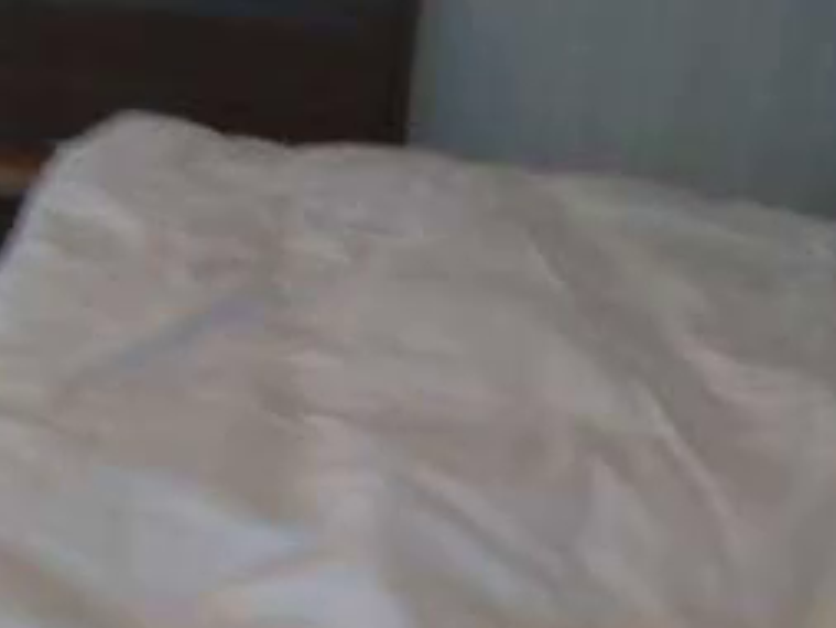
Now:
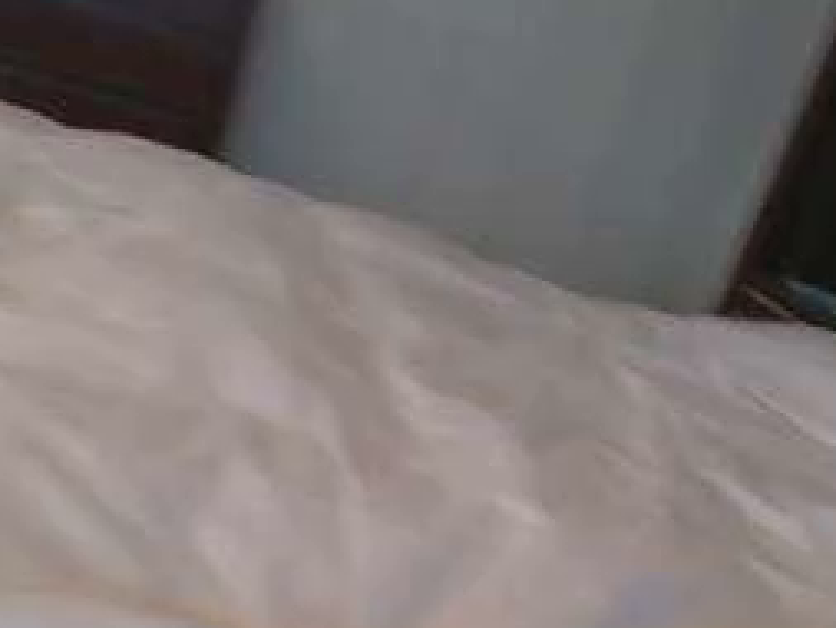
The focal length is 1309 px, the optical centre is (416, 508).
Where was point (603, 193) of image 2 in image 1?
[789, 96]
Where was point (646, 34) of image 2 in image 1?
out of view
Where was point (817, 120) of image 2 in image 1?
out of view
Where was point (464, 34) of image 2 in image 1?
out of view
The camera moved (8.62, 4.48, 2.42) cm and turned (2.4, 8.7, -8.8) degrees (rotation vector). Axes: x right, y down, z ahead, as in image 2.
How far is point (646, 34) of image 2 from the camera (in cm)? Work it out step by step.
Same point in image 1: out of view, so can't triangulate
Depth ≈ 355.3 cm
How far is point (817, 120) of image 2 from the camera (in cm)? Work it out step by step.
Same point in image 1: out of view, so can't triangulate
Depth ≈ 360.5 cm
